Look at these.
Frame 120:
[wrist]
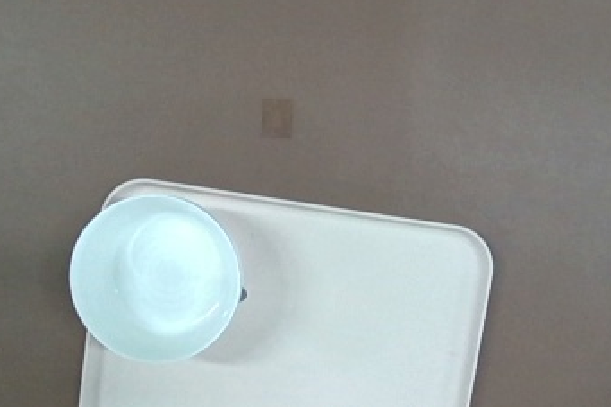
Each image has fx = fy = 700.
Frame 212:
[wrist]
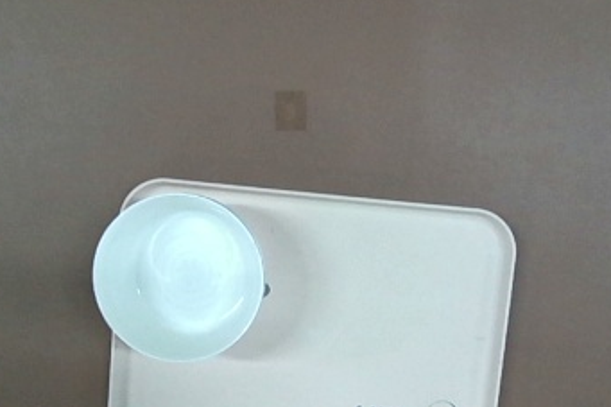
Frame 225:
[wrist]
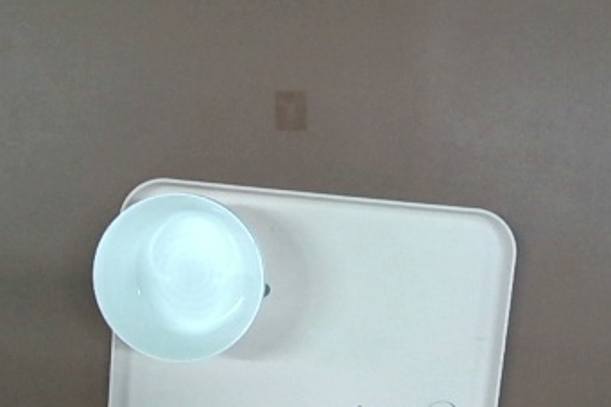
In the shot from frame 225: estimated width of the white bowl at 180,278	11.9 cm
